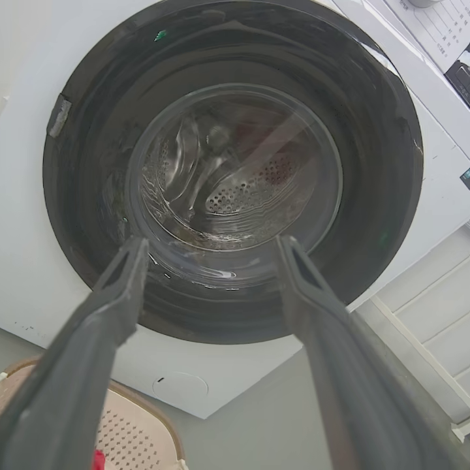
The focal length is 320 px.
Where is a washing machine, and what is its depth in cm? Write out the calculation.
Location: (217, 125)
Edge pixels: (26, 64), (428, 250)
Size in the image = √((428 − 26)² + (250 − 64)²) = 443 px
Physical size ≈ 62.2 cm
Depth = focal length × physical size ÷ size in the image = 320 × 62.2 ÷ 443 = 44.9 cm
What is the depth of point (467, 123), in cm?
42.3
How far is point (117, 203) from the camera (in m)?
0.46
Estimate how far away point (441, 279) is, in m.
1.71
